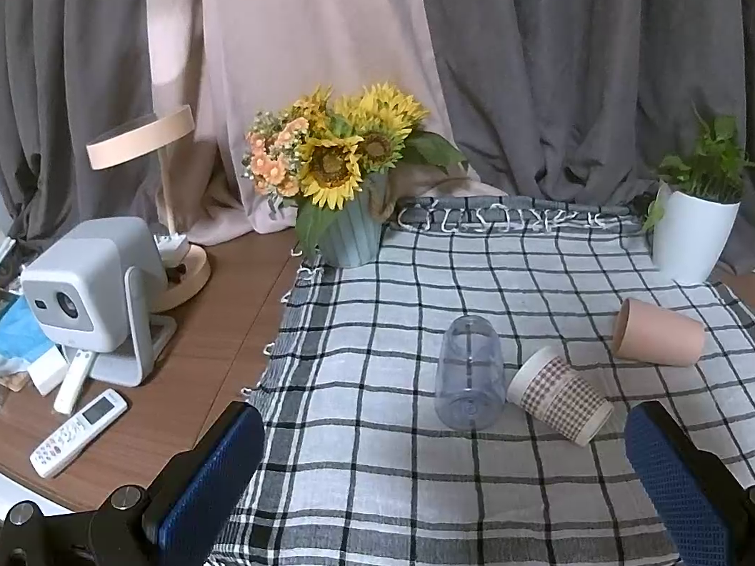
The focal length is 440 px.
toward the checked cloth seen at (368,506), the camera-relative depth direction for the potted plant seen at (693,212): closer
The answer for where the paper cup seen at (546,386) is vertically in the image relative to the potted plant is down.
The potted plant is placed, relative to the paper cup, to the right in this shot.
